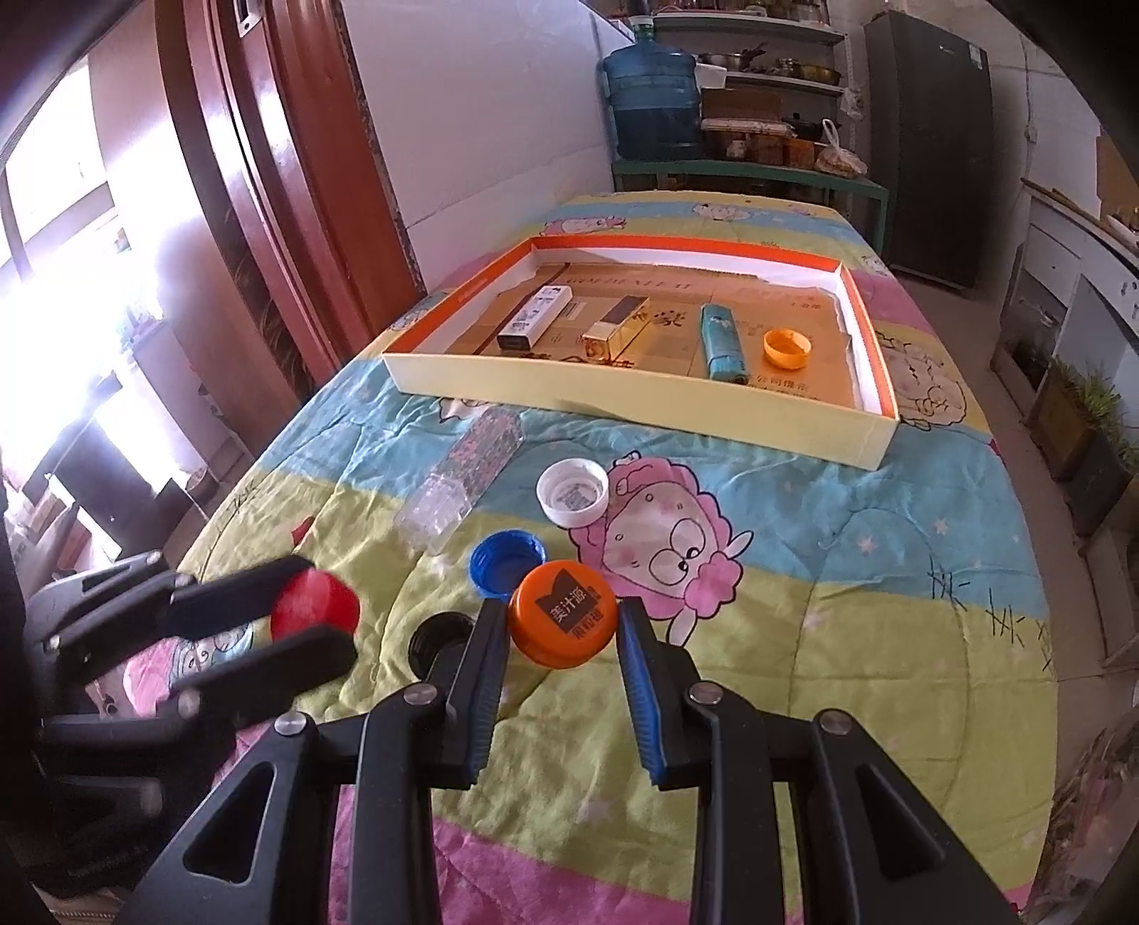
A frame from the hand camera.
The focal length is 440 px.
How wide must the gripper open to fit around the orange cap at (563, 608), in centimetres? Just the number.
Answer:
3.0
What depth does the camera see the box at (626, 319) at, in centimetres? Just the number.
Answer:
25.8
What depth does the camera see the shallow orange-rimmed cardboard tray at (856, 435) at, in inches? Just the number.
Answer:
6.6
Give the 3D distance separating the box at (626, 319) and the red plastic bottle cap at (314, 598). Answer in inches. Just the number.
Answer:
9.2
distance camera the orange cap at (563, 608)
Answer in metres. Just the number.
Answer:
0.113
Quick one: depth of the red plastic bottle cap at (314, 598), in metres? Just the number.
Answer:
0.106
